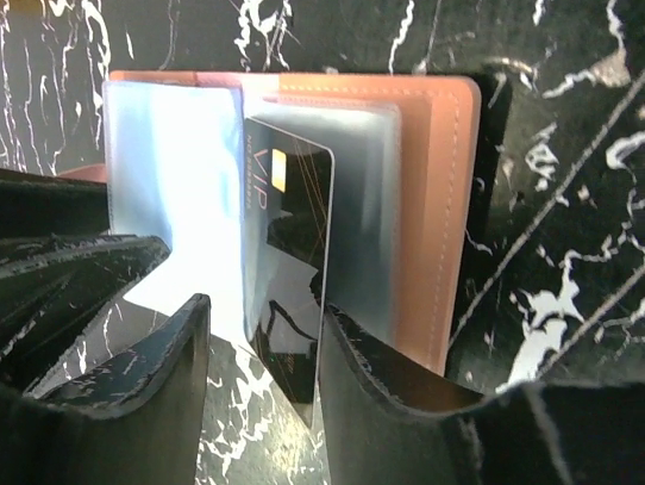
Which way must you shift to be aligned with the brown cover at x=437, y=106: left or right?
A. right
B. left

A.

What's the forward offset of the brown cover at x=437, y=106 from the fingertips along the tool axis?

0.4 in

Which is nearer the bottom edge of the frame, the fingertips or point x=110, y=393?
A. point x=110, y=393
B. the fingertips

A.

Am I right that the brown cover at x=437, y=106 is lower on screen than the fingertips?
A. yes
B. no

B.

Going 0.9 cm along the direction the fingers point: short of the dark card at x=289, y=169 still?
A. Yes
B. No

A.

